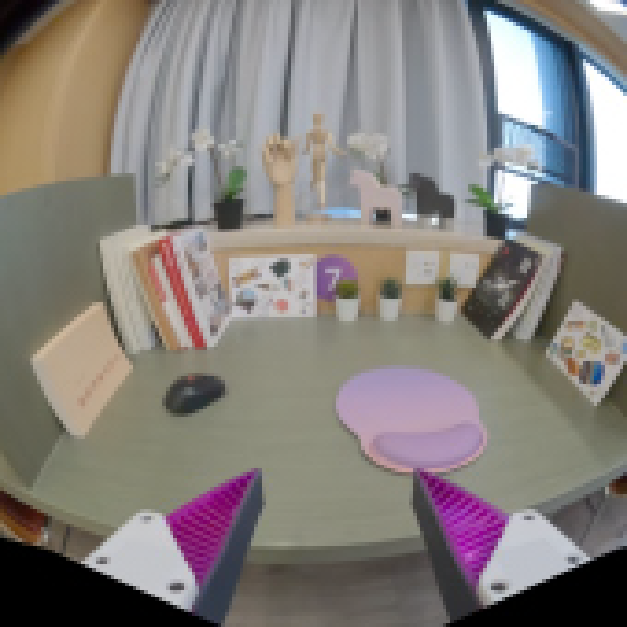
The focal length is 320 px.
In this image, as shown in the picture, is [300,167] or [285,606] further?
[300,167]

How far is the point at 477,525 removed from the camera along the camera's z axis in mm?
85

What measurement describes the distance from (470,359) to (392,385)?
8.01 inches

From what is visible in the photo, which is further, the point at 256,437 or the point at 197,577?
the point at 256,437

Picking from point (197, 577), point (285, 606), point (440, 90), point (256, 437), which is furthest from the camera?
point (440, 90)

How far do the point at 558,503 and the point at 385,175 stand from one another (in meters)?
1.034

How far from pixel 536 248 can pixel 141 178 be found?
123.4 centimetres

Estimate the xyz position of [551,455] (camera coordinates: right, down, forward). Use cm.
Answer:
(34.4, 19.6, 33.6)

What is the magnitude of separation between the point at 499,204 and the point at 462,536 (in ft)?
3.038

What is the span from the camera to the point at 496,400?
0.473m

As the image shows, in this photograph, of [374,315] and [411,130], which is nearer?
[374,315]

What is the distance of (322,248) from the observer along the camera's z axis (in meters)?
0.770

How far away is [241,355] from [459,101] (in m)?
1.183

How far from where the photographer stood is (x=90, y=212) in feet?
1.652

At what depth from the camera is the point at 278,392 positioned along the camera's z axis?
1.698ft

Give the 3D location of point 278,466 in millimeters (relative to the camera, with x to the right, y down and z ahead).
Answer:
(-46, 190, 372)

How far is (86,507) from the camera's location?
27.7 centimetres

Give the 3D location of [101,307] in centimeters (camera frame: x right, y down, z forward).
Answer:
(-41.6, -2.3, 53.3)

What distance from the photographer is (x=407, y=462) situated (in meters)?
0.354

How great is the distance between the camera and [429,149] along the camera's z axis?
1.002 meters

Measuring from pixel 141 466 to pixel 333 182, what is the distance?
3.303 ft

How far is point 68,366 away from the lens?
1.356 feet

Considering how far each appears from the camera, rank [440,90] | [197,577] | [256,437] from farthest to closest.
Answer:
[440,90], [256,437], [197,577]
